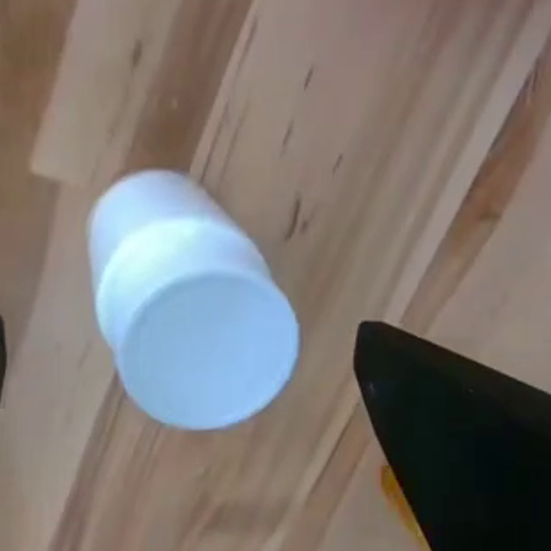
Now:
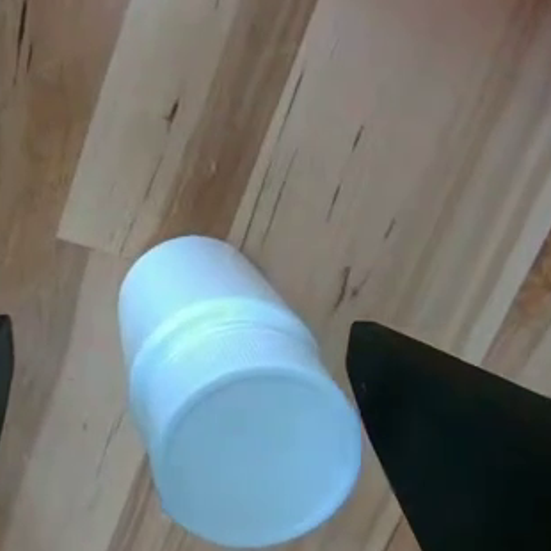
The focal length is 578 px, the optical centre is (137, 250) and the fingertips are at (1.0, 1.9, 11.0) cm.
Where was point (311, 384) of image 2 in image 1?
[256, 285]
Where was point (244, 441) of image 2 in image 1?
[196, 336]
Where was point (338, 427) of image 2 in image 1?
[277, 323]
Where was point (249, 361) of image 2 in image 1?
[201, 267]
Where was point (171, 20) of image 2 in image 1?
out of view
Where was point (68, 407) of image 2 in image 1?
[42, 329]
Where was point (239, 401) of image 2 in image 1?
[191, 300]
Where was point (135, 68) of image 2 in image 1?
[101, 13]
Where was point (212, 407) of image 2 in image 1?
[167, 306]
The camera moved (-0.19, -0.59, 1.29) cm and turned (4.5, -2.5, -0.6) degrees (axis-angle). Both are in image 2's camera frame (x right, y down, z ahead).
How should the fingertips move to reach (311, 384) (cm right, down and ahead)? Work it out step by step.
In image 1: (256, 285)
Lens distortion: small
Without the rotation = (256, 285) rotated by (-4.5, 2.5, 0.6) degrees = (283, 333)
Disparity in y = 333 - 384 = -51 px
Pixels from centre = 333 - 250 = 83 px
Depth = (focal length * move down - pixels from centre * move ahead) / disparity = (578 * (-0.59) - 83 * 1.29) / (-51) = (-341.02 - 107.07) / (-51) = -448.09 / (-51) = 8.8 cm
Right of the camera = (x - centre x) * depth / focal length = (311 - 137) * 8.8 / 578 = 2.6 cm
Down from the camera = (y - centre y) * depth / focal length = (384 - 250) * 8.8 / 578 = 2.0 cm
From the fingertips = (right, down, depth) - fingertips = (2.6, 2.0, 8.8) - (1.0, 1.9, 11.0) = (1.6, 0.1, -2.2) cm
Would the fingertips close on that exact spot? yes
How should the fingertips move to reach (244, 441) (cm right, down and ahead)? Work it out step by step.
In image 1: (196, 336)
Lens distortion: small
Without the rotation = (196, 336) rotated by (-4.5, 2.5, 0.6) degrees = (222, 384)
Disparity in y = 384 - 441 = -57 px
Pixels from centre = 384 - 250 = 134 px
Depth = (focal length * move down - pixels from centre * move ahead) / disparity = (578 * (-0.59) - 134 * 1.29) / (-57) = (-341.02 - 172.86) / (-57) = -513.88 / (-57) = 9.0 cm
Right of the camera = (x - centre x) * depth / focal length = (244 - 137) * 9.0 / 578 = 1.7 cm
Down from the camera = (y - centre y) * depth / focal length = (441 - 250) * 9.0 / 578 = 3.0 cm
From the fingertips = (right, down, depth) - fingertips = (1.7, 3.0, 9.0) - (1.0, 1.9, 11.0) = (0.7, 1.1, -2.0) cm
Would the fingertips close on that exact spot? yes
